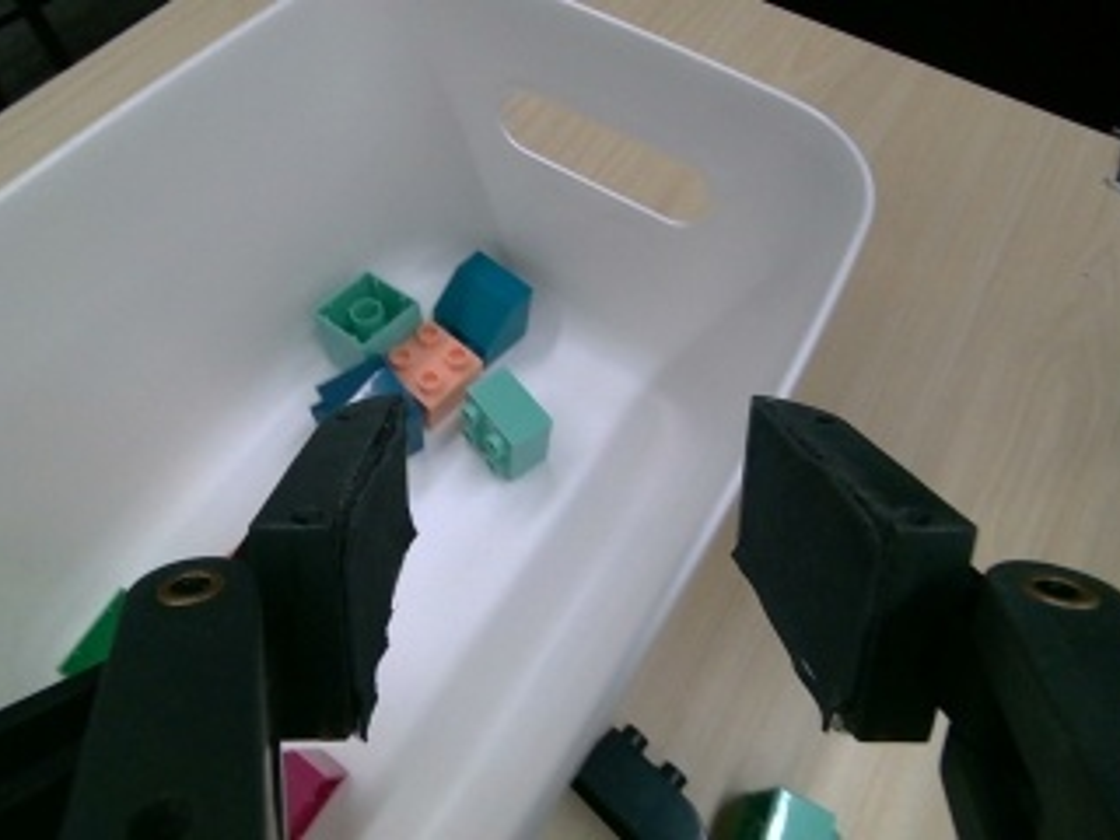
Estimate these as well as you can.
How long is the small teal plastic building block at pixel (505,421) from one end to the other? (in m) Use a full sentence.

The length of the small teal plastic building block at pixel (505,421) is about 0.040 metres.

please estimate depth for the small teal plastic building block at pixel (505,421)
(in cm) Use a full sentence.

From where the picture was taken, the small teal plastic building block at pixel (505,421) is about 28.6 centimetres away.

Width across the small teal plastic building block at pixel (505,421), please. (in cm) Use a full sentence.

The width of the small teal plastic building block at pixel (505,421) is 2.8 centimetres.

